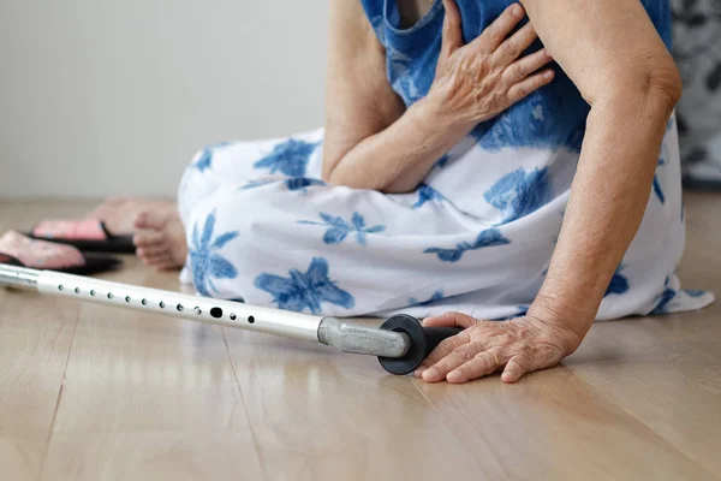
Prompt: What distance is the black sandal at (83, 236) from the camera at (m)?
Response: 2.72

